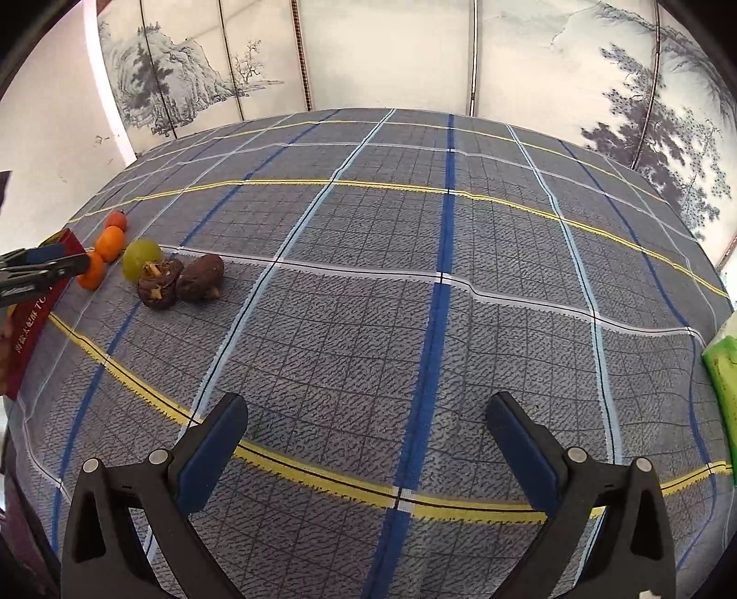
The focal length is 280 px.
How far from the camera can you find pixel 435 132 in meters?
0.32

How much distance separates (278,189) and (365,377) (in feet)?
0.66

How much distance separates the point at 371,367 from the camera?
127 millimetres

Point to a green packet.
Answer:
(723,392)

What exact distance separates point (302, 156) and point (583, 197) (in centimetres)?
32.1

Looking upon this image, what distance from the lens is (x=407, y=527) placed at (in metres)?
0.08

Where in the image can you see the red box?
[32, 317]

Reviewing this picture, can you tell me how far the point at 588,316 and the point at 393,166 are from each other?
217 mm

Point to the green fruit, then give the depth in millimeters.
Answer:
[141,258], 157 millimeters

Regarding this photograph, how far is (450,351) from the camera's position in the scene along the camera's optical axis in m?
0.13

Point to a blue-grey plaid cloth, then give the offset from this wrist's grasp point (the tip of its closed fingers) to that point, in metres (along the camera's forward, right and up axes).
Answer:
[368,286], offset (0.026, 0.000, 0.051)

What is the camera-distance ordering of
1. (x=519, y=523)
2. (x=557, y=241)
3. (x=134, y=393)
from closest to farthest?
(x=519, y=523)
(x=134, y=393)
(x=557, y=241)

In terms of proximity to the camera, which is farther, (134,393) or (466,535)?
(134,393)

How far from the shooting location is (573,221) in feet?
0.63

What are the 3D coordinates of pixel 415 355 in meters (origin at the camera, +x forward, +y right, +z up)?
(0.129, 0.023, -0.020)

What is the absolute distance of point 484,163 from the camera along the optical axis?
0.26 metres

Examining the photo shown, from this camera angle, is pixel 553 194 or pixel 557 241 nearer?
pixel 557 241

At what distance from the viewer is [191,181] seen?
0.29 m

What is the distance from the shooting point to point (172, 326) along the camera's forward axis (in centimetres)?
14.9

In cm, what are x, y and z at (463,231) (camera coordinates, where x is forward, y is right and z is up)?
(18.2, 6.7, 5.7)

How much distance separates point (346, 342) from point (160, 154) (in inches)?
28.88
